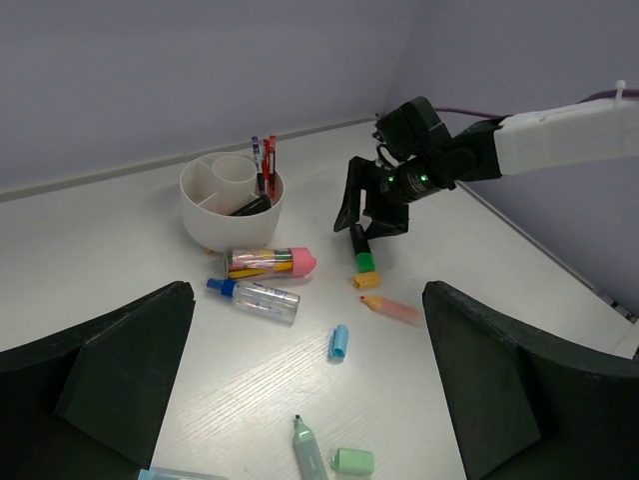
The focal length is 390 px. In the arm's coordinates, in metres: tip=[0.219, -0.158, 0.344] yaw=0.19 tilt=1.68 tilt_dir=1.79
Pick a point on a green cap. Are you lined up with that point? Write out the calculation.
Green cap: pixel (349, 460)
Where the gripper would land if it went straight down: below the image
Offset right in the image ≈ 0.105 m
Offset up in the image ≈ 0.039 m
Image right, in the arm's axes = (cos(yaw), sin(yaw)) = (cos(0.19), sin(0.19)) = (0.982, 0.189)
Image up, in the arm's axes = (-sin(yaw), cos(yaw)) = (-0.189, 0.982)
Move = offset right × image right + offset up × image up = 0.105 × (0.982, 0.189) + 0.039 × (-0.189, 0.982) = (0.096, 0.058) m
New position = tip + move = (0.219, -0.158) + (0.096, 0.058) = (0.315, -0.100) m
Length of the move = √(0.096² + 0.058²) = 0.112 m
Lined up (within 0.02 m)? 0.112 ≥ 0.02, so no
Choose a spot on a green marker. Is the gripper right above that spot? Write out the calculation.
Green marker: pixel (305, 444)
Where the gripper would land if it went straight down: below the image
Offset right in the image ≈ 0.056 m
Offset up in the image ≈ 0.051 m
Image right, in the arm's axes = (cos(yaw), sin(yaw)) = (cos(0.19), sin(0.19)) = (0.982, 0.189)
Image up, in the arm's axes = (-sin(yaw), cos(yaw)) = (-0.189, 0.982)
Move = offset right × image right + offset up × image up = 0.056 × (0.982, 0.189) + 0.051 × (-0.189, 0.982) = (0.045, 0.061) m
New position = tip + move = (0.219, -0.158) + (0.045, 0.061) = (0.264, -0.097) m
Length of the move = √(0.045² + 0.061²) = 0.076 m
Lined up (within 0.02 m)? 0.076 ≥ 0.02, so no
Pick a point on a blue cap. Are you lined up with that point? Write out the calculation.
Blue cap: pixel (340, 334)
Where the gripper would land if it went straight down: below the image
Offset right in the image ≈ 0.099 m
Offset up in the image ≈ 0.190 m
Image right, in the arm's axes = (cos(yaw), sin(yaw)) = (cos(0.19), sin(0.19)) = (0.982, 0.189)
Image up, in the arm's axes = (-sin(yaw), cos(yaw)) = (-0.189, 0.982)
Move = offset right × image right + offset up × image up = 0.099 × (0.982, 0.189) + 0.190 × (-0.189, 0.982) = (0.061, 0.205) m
New position = tip + move = (0.219, -0.158) + (0.061, 0.205) = (0.280, 0.047) m
Length of the move = √(0.061² + 0.205²) = 0.214 m
Lined up (within 0.02 m)? 0.214 ≥ 0.02, so no
